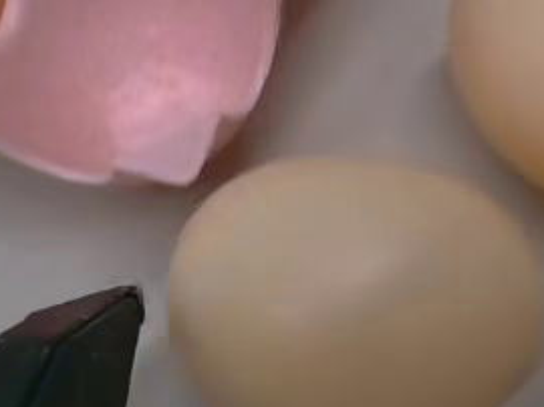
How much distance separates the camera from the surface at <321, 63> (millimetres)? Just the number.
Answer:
138
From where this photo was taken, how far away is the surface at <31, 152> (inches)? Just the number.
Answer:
4.5
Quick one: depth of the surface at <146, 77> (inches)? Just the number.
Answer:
5.2
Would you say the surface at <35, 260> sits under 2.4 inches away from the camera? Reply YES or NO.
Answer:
NO
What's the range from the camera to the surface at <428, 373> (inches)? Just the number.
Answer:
3.4
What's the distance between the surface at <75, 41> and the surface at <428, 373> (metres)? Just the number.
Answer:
0.080
